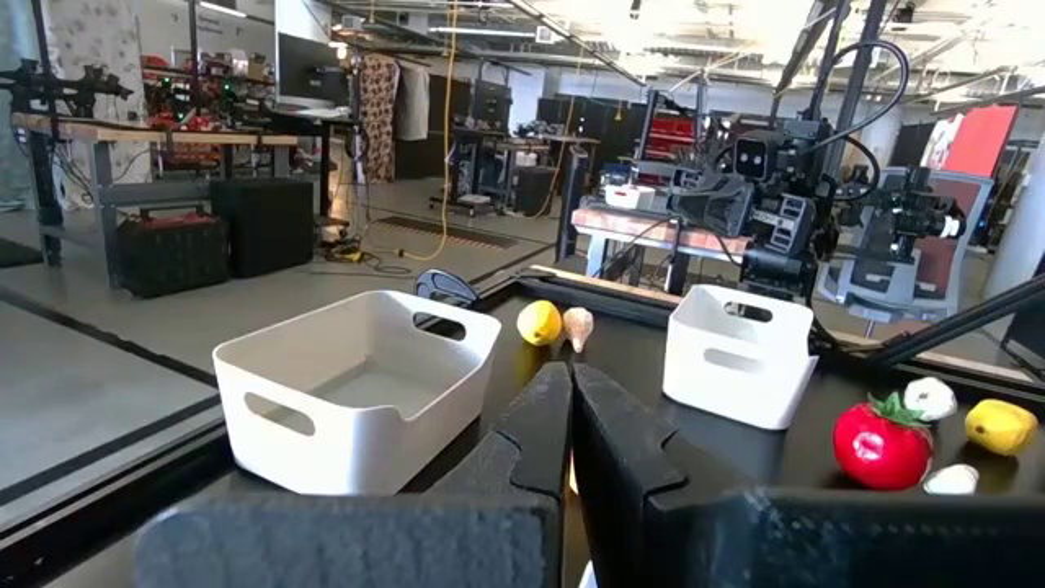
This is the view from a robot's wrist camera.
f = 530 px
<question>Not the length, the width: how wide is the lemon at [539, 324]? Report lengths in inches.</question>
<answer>About 2.1 in, judging by the image.</answer>
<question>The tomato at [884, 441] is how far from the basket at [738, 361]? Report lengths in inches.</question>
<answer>Somewhere around 5.1 in.</answer>
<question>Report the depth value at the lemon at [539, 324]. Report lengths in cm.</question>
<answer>It's roughly 61.3 cm from the lens.</answer>
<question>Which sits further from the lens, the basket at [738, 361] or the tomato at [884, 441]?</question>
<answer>That would be the basket.</answer>
